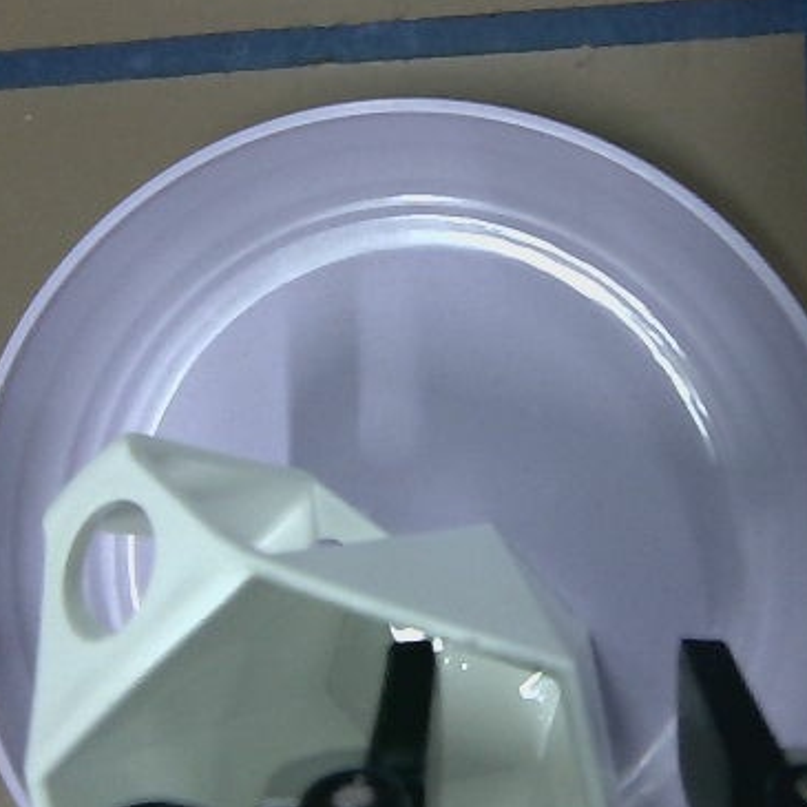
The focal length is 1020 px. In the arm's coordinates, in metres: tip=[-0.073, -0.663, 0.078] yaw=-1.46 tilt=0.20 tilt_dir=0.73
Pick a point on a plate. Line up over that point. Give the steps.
Plate: pixel (456, 308)
Going straight down, the gripper lands at: (570, 682)
Offset right in the picture ≈ -0.027 m
Offset up in the picture ≈ 0.065 m
Picture right, in the arm's axes = (cos(yaw), sin(yaw)) = (cos(-1.46), sin(-1.46)) = (0.111, -0.994)
Picture up, in the arm's axes = (-sin(yaw), cos(yaw)) = (0.994, 0.111)
Move = offset right * picture right + offset up * picture up = -0.027 * (0.111, -0.994) + 0.065 * (0.994, 0.111) = (0.062, 0.034) m
Goal = tip + move = (-0.073, -0.663) + (0.062, 0.034) = (-0.011, -0.629) m
Length of the move = sqrt(0.062^2 + 0.034^2) = 0.071 m
Lined up before the move (within 0.02 m)? 0.071 >= 0.02, so no
